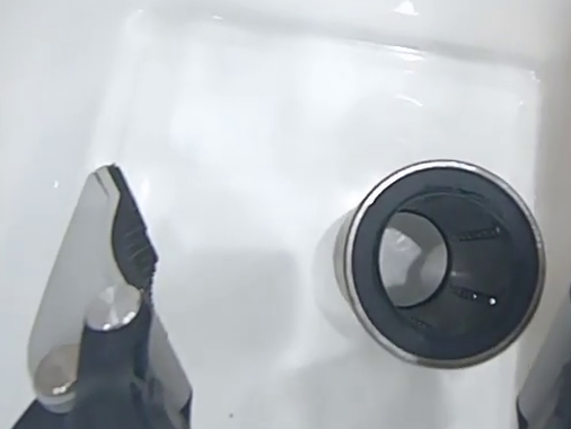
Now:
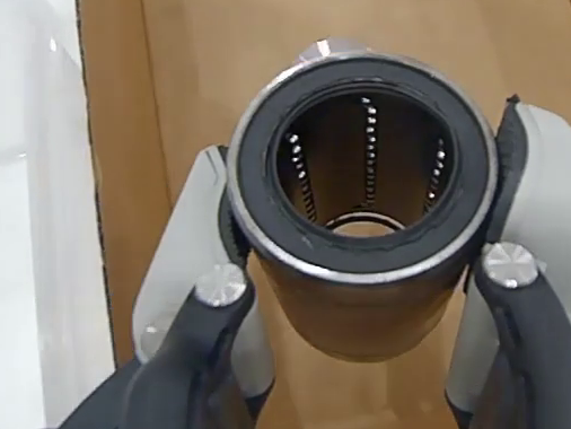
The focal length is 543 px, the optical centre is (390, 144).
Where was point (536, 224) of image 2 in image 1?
moved
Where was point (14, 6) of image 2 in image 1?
out of view
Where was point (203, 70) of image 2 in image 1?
out of view
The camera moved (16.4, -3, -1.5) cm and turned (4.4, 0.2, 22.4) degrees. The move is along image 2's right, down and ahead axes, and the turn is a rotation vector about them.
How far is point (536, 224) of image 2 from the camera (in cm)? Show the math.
Same point in image 1: it moved, so can't triangulate
Depth by eye ~ 10.0 cm
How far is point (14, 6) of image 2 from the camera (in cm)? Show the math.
Same point in image 1: out of view, so can't triangulate
Depth by eye ~ 15.0 cm
